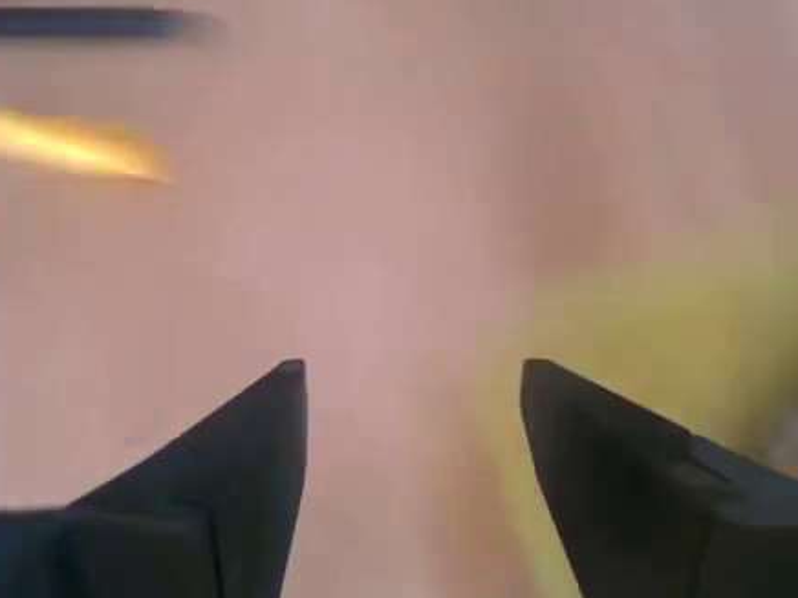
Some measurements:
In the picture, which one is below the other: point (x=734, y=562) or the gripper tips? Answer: point (x=734, y=562)
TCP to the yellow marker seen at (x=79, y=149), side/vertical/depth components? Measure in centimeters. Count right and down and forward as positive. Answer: -11.0, -3.1, +12.0
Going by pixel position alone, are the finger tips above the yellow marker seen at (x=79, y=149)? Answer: no
